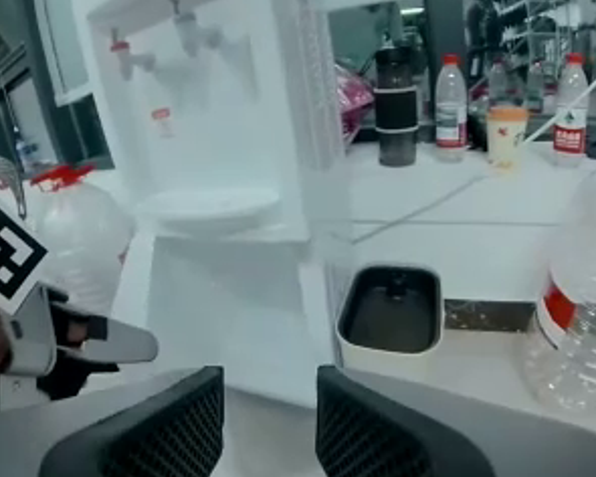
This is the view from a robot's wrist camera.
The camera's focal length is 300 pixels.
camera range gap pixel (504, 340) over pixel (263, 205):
269 millimetres
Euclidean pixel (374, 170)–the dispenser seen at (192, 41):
476 millimetres
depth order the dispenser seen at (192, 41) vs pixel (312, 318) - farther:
pixel (312, 318)
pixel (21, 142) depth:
1489 millimetres
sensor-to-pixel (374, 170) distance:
657 millimetres
